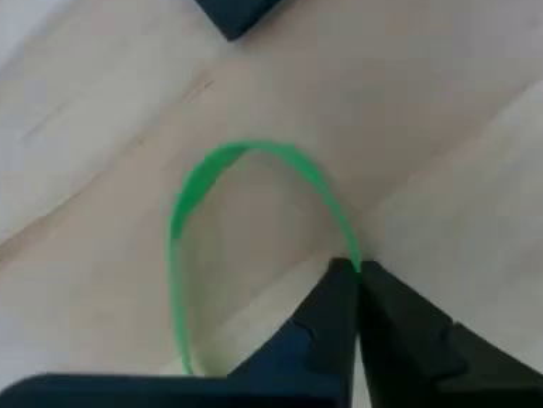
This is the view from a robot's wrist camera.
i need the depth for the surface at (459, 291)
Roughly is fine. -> 0.10 meters
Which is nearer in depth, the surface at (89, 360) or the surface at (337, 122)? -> The surface at (337, 122)
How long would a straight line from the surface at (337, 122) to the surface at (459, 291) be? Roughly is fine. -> 0.04 meters
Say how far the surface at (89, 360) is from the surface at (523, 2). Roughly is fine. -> 0.12 meters
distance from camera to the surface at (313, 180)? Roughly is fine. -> 0.10 meters
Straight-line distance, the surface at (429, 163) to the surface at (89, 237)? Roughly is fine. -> 0.08 meters
